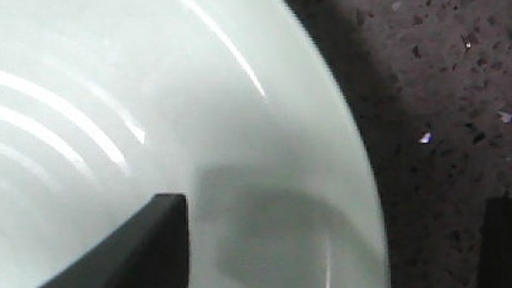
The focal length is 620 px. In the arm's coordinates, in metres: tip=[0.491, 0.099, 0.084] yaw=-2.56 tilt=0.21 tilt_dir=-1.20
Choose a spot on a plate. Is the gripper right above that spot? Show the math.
Plate: at (121, 63)
Going straight down, the gripper lands at: (335, 212)
Error right in the picture ≈ -0.044 m
Error up in the picture ≈ 0.030 m
Picture right, in the arm's axes = (cos(yaw), sin(yaw)) = (cos(-2.56), sin(-2.56)) = (-0.836, -0.549)
Picture up, in the arm's axes = (-sin(yaw), cos(yaw)) = (0.549, -0.836)
Move = error right × picture right + error up × picture up = -0.044 × (-0.836, -0.549) + 0.030 × (0.549, -0.836) = (0.053, -0.001) m
New position = tip + move = (0.491, 0.099) + (0.053, -0.001) = (0.544, 0.098) m
Distance to move = √(0.053² + (-0.001)²) = 0.053 m
Lined up (within 0.02 m)? 0.053 ≥ 0.02, so no
